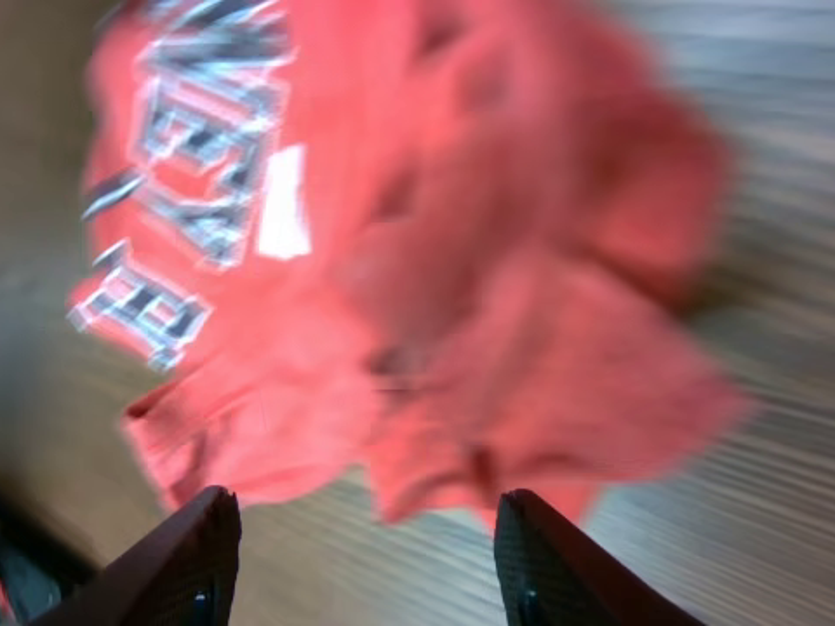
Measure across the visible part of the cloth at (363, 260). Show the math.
Physical span ≈ 21.0 cm
Endpoints: (94, 260), (700, 260)
Span in the image = 700 − 94 = 606 px
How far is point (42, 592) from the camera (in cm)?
40.3
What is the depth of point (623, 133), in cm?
17.3
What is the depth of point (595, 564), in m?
0.066
